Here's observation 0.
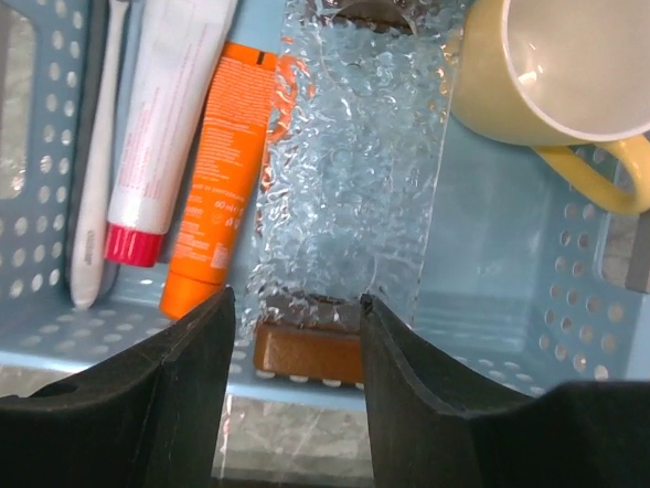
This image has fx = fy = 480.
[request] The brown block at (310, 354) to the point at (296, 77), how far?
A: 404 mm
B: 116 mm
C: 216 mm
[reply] B
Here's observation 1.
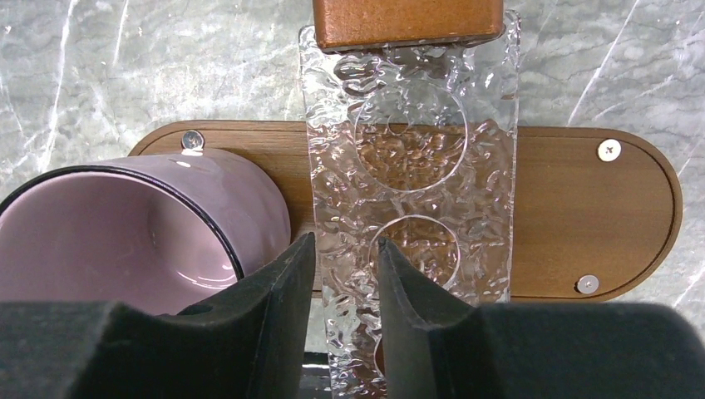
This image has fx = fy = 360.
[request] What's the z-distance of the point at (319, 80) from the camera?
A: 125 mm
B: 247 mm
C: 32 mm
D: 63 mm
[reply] A
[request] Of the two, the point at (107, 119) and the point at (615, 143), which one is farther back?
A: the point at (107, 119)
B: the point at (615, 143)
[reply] A
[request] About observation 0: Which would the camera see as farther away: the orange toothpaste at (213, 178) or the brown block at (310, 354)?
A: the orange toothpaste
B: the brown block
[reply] A
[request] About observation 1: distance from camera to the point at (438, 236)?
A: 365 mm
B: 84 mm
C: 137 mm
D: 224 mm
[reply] C
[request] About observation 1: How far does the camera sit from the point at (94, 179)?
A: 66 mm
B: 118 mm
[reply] B
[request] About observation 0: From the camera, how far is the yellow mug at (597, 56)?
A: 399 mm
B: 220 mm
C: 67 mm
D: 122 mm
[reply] B
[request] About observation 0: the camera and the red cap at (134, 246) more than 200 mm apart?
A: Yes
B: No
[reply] A
